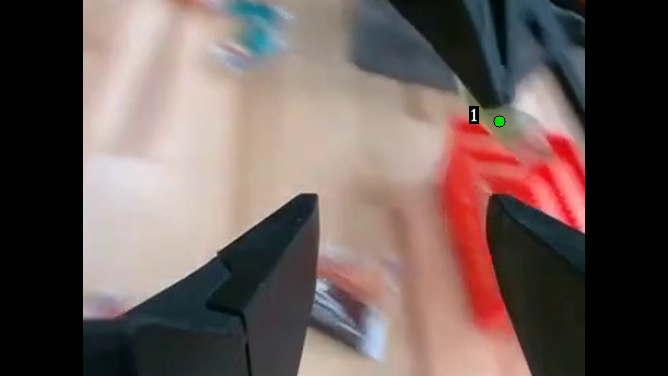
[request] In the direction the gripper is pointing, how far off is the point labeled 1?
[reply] 12.3 cm
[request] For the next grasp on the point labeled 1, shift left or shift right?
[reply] Right
